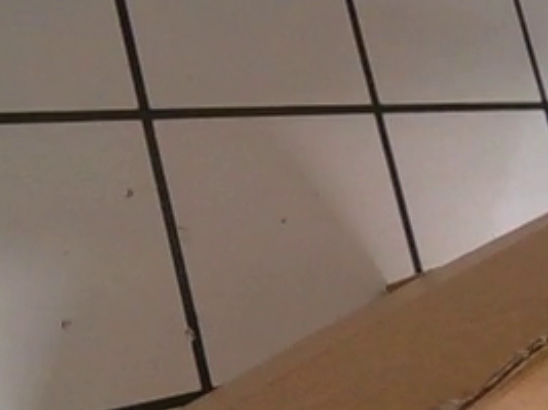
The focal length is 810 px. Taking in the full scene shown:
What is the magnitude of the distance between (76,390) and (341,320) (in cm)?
10.0

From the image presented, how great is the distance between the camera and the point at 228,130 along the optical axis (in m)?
0.307

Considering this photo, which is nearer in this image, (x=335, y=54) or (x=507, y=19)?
(x=335, y=54)

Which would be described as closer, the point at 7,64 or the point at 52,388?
the point at 52,388

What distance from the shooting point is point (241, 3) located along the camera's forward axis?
0.328m

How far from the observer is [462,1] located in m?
0.386

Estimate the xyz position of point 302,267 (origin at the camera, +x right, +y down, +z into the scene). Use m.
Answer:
(0.011, 0.024, 0.302)

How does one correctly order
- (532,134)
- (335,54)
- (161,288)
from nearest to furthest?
(161,288), (335,54), (532,134)

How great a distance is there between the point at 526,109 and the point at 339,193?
0.119m

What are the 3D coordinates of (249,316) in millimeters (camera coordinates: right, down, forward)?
(-8, 40, 286)

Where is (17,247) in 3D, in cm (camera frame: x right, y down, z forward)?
(-7.9, 1.4, 26.0)

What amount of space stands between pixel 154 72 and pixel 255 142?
43mm

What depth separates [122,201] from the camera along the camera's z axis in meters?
0.280

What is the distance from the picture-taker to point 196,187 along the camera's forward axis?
29.4cm

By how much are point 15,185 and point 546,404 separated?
0.621 feet

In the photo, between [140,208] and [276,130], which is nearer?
[140,208]

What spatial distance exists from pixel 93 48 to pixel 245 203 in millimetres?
74

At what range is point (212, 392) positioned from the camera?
269mm

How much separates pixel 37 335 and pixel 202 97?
0.349 ft

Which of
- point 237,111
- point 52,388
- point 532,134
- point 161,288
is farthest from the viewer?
point 532,134

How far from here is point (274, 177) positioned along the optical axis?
0.309m

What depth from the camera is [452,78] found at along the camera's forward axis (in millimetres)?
367

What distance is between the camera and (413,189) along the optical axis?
1.107ft
